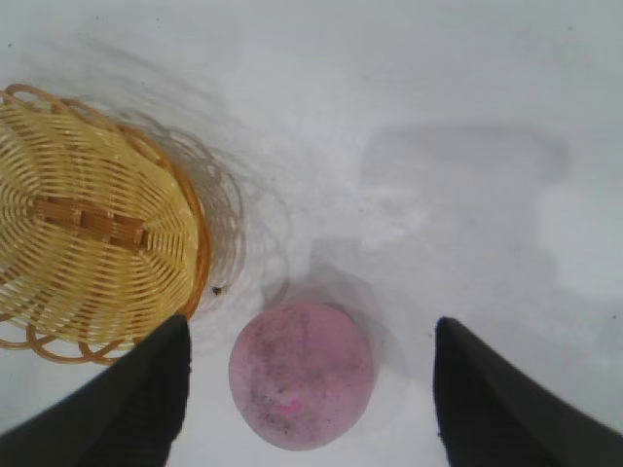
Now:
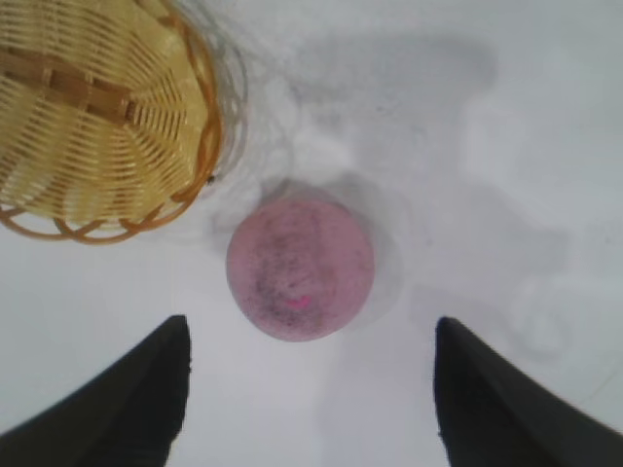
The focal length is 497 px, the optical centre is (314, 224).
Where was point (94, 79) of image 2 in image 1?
[115, 215]
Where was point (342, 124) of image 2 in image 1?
[329, 227]
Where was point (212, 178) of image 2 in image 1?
[219, 290]
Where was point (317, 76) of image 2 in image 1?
[302, 188]
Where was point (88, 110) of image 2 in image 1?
[110, 242]
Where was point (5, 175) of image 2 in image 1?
[42, 307]
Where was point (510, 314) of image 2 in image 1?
hidden
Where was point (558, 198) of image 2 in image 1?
[553, 278]
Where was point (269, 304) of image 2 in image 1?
[263, 411]
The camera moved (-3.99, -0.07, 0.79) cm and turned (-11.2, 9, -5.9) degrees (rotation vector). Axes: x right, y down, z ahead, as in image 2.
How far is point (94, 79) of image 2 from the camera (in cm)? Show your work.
Same point in image 1: (115, 215)
Lens distortion: small
Corrected for the turn = (115, 215) rotated by (11.2, -9, 5.9) degrees = (18, 84)
Disparity in x = 18 − 94 = -76 px
Pixels from centre = 18 − 314 = -296 px
Depth = (focal length × move right − pixels from centre × move ahead) ÷ disparity = (497 × (-3.99) − (-296) × 0.79) ÷ (-76) = (-1983.03 − (-233.84)) ÷ (-76) = -1749.19 ÷ (-76) = 23.0 cm
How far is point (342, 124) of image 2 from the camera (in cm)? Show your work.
Same point in image 1: (329, 227)
Lens distortion: small
Corrected for the turn = (329, 227) rotated by (11.2, -9, 5.9) degrees = (255, 126)
Disparity in x = 255 − 342 = -87 px
Pixels from centre = 255 − 314 = -59 px
Depth = (focal length × move right − pixels from centre × move ahead) ÷ disparity = (497 × (-3.99) − (-59) × 0.79) ÷ (-87) = (-1983.03 − (-46.61)) ÷ (-87) = -1936.42 ÷ (-87) = 22.3 cm
